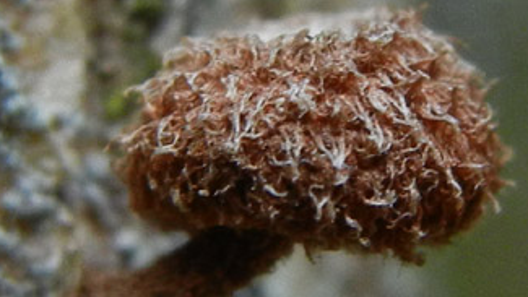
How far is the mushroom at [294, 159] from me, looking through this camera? about 3.8 cm
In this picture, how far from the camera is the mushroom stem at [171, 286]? about 4.5 cm
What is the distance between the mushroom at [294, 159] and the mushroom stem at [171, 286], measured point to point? about 1.0 cm
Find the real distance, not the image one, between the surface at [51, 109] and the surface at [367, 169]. about 1.6 cm
